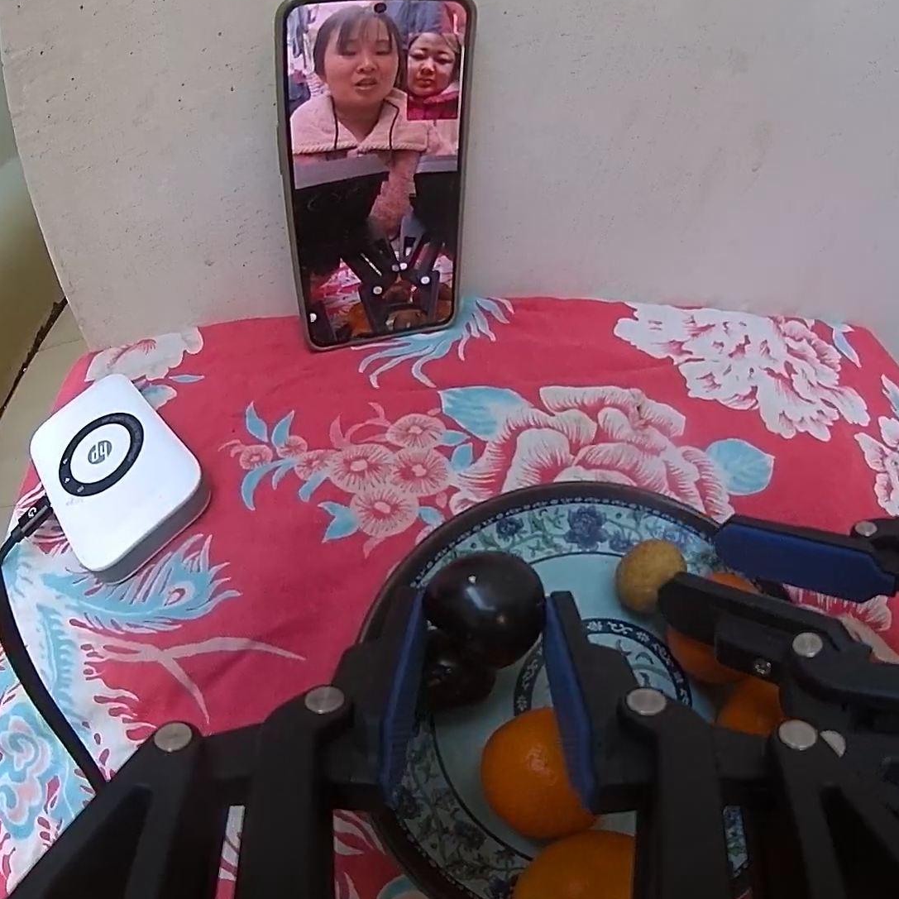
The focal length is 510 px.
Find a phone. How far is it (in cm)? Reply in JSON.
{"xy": [370, 71], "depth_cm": 14.2}
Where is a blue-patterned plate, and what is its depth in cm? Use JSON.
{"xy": [573, 530], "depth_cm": 17.2}
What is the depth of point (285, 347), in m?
0.224
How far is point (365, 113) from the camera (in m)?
0.155
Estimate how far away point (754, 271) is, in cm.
27.0
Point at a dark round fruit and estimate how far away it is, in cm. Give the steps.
Location: (485, 601)
Endpoints: (447, 565), (534, 642)
Size in the image = sqrt((534 - 447)^2 + (642 - 565)^2) = 116 px
Actual size: about 2.7 cm
Distance = focal length * actual size / size in the image = 510 * 2.7 / 116 = 11.9 cm
